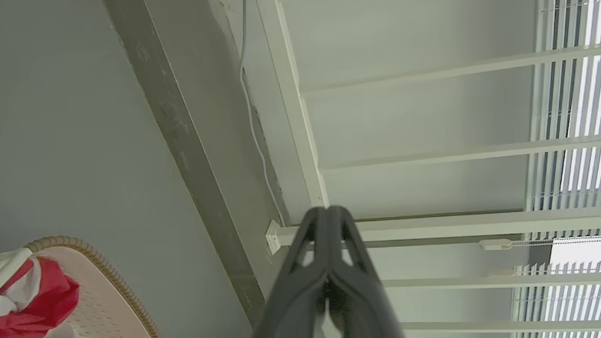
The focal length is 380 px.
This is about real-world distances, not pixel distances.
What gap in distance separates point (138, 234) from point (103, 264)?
0.857 feet

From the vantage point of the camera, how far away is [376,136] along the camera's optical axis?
43.58 inches

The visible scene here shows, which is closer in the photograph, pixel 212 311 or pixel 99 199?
pixel 99 199

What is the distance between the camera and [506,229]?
0.886 meters

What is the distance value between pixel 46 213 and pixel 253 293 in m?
0.575

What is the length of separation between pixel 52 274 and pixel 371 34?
33.98 inches

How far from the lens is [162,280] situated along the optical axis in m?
0.713

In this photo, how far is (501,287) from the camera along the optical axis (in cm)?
106.5

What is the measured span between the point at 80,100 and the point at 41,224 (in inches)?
7.99

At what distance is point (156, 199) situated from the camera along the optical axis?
2.390 ft

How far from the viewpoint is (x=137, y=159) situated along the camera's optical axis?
0.695 metres

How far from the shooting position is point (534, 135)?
2.803 feet

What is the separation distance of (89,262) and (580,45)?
975mm

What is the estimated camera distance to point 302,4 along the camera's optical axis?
97.2 centimetres

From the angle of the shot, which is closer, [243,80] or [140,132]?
[140,132]

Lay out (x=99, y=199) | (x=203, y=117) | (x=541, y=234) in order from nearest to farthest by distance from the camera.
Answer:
(x=99, y=199)
(x=203, y=117)
(x=541, y=234)

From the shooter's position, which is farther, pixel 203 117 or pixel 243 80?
pixel 243 80

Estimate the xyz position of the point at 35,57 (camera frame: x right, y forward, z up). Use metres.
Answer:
(-0.366, 0.530, 0.155)

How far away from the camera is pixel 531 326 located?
104.3 cm

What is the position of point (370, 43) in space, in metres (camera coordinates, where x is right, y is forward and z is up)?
(0.181, 0.989, 0.325)

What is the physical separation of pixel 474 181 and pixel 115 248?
36.58 inches

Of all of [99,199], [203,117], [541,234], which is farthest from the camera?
[541,234]

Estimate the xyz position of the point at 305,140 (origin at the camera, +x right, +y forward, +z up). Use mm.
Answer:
(11, 868, 65)
